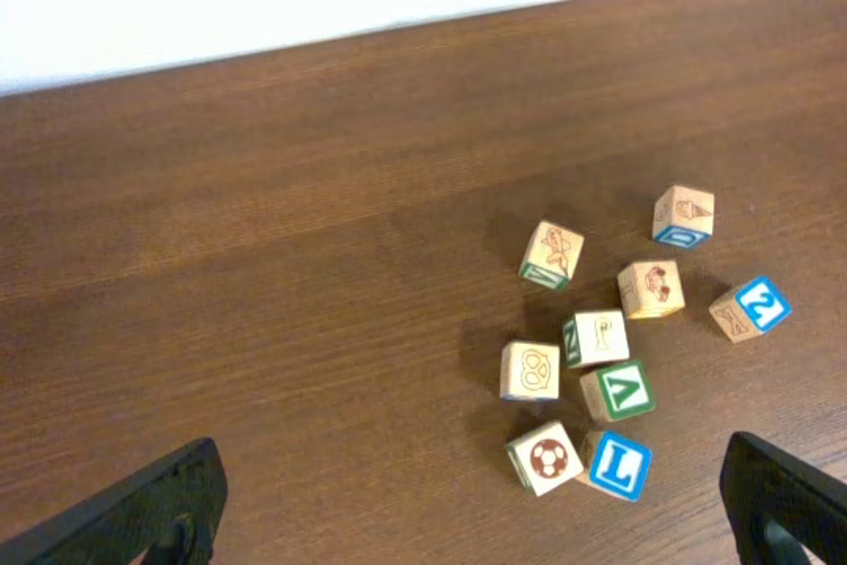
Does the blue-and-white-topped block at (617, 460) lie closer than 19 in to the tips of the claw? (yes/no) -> yes
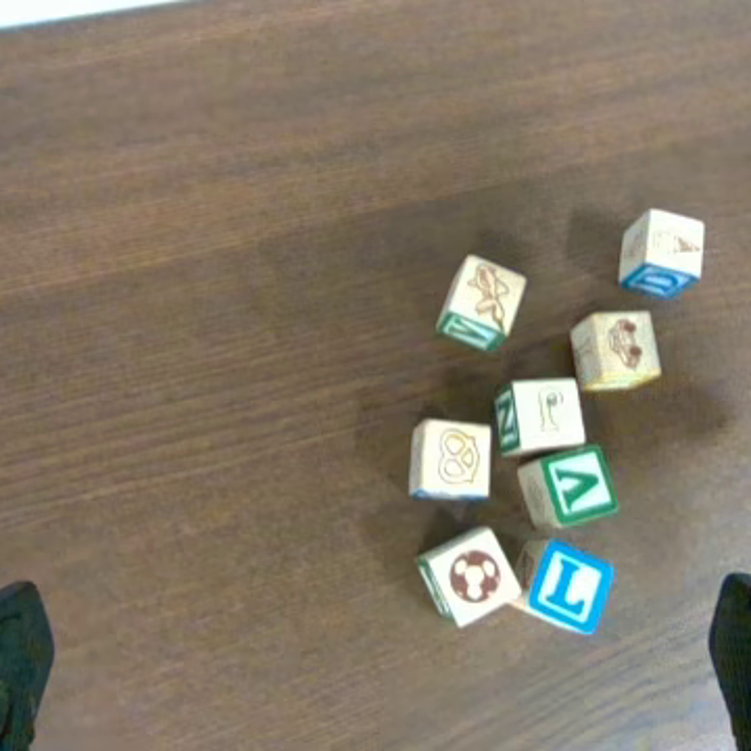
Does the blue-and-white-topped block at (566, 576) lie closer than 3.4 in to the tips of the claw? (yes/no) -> no
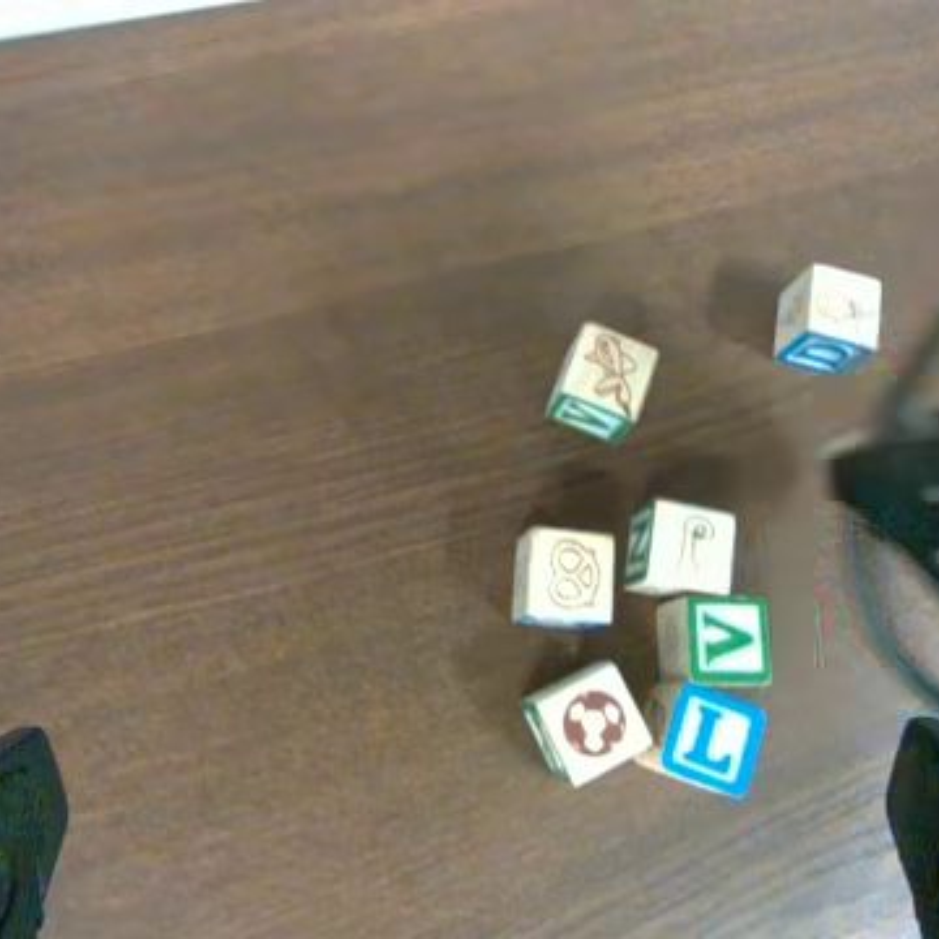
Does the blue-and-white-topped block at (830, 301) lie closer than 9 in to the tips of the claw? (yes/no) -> no
